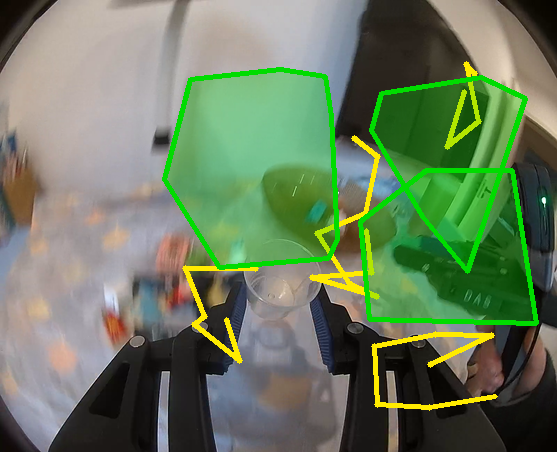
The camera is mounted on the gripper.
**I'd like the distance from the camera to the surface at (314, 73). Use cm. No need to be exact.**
The depth is 38 centimeters.

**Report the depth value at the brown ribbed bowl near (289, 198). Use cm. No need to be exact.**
About 44 centimeters from the camera.

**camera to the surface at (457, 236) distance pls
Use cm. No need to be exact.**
The camera is 42 centimeters from the surface at (457, 236).

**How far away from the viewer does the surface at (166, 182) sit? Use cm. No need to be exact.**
Estimated at 34 centimeters.

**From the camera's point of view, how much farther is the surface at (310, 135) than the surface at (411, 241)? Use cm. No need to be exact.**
The surface at (310, 135) is 30 centimeters farther back.

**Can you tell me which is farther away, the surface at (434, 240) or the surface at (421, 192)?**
That would be the surface at (421, 192).

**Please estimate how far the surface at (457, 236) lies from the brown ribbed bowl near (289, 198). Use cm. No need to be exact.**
Best guess: 46 centimeters.

